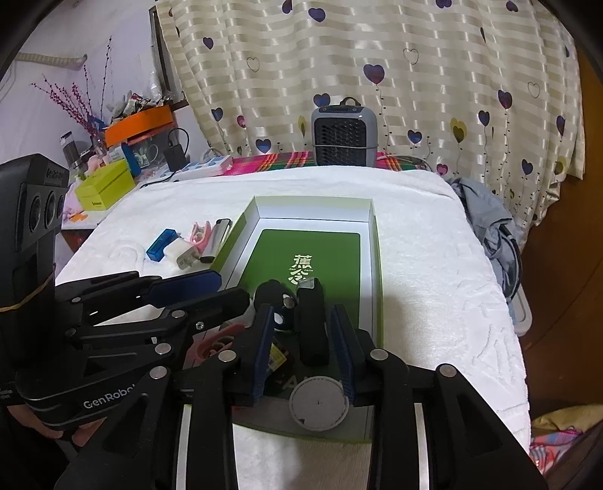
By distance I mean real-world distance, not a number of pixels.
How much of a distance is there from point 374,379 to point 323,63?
0.67 metres

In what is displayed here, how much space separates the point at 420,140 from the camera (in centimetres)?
59.1

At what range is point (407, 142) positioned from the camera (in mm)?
607

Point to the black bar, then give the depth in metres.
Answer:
(311,320), 0.159 metres

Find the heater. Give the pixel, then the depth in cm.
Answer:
[344, 138], 35.1 cm

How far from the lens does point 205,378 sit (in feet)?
0.21

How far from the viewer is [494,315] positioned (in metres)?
0.16

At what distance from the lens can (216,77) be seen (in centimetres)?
54.0

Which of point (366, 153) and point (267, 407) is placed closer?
point (267, 407)

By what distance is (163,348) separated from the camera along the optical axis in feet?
0.25

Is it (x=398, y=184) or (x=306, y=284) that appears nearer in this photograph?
(x=306, y=284)

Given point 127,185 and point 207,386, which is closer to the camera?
point 207,386

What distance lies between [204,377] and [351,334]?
6.0 cm

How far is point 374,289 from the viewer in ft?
0.65

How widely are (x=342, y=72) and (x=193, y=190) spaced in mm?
492

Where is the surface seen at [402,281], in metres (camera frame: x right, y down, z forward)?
(0.099, 0.028, 0.207)

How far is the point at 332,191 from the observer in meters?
0.34

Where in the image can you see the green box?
[372,222]

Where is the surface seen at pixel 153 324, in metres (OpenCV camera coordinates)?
(-0.066, 0.032, 0.085)

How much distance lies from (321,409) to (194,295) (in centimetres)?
11.1
